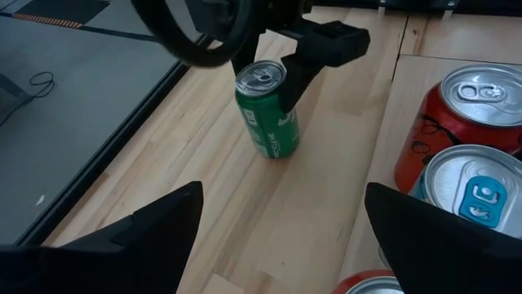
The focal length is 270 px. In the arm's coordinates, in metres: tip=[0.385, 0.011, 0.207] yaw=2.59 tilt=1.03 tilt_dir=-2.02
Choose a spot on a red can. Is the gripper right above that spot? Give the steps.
Red can: pixel (470, 111)
Going straight down, the gripper lands at: (308, 292)
Offset right in the image ~ 0.113 m
Offset up in the image ~ 0.065 m
Image right, in the arm's axes = (cos(yaw), sin(yaw)) = (cos(2.59), sin(2.59)) = (-0.852, 0.524)
Image up, in the arm's axes = (-sin(yaw), cos(yaw)) = (-0.524, -0.852)
Move = offset right * image right + offset up * image up = 0.113 * (-0.852, 0.524) + 0.065 * (-0.524, -0.852) = (-0.130, 0.004) m
Target = tip + move = (0.385, 0.011) + (-0.130, 0.004) = (0.255, 0.015) m
Length of the move = sqrt((-0.130)**2 + 0.004**2) = 0.130 m
Lined up (within 0.02 m)? 0.130 >= 0.02, so no
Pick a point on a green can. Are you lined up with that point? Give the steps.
Green can: pixel (272, 126)
Going straight down, the gripper lands at: (308, 292)
Offset right in the image ~ -0.021 m
Offset up in the image ~ 0.155 m
Image right, in the arm's axes = (cos(yaw), sin(yaw)) = (cos(2.59), sin(2.59)) = (-0.852, 0.524)
Image up, in the arm's axes = (-sin(yaw), cos(yaw)) = (-0.524, -0.852)
Move = offset right * image right + offset up * image up = -0.021 * (-0.852, 0.524) + 0.155 * (-0.524, -0.852) = (-0.063, -0.143) m
Target = tip + move = (0.385, 0.011) + (-0.063, -0.143) = (0.322, -0.132) m
Length of the move = sqrt((-0.063)**2 + (-0.143)**2) = 0.156 m
Lined up (within 0.02 m)? 0.156 >= 0.02, so no
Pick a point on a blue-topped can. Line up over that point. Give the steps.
Blue-topped can: pixel (468, 183)
Going straight down, the gripper lands at: (308, 292)
Offset right in the image ~ 0.086 m
Offset up in the image ~ 0.013 m
Image right, in the arm's axes = (cos(yaw), sin(yaw)) = (cos(2.59), sin(2.59)) = (-0.852, 0.524)
Image up, in the arm's axes = (-sin(yaw), cos(yaw)) = (-0.524, -0.852)
Move = offset right * image right + offset up * image up = 0.086 * (-0.852, 0.524) + 0.013 * (-0.524, -0.852) = (-0.080, 0.034) m
Target = tip + move = (0.385, 0.011) + (-0.080, 0.034) = (0.305, 0.045) m
Length of the move = sqrt((-0.080)**2 + 0.034**2) = 0.087 m
Lined up to begin with (within 0.02 m)? 0.087 >= 0.02, so no
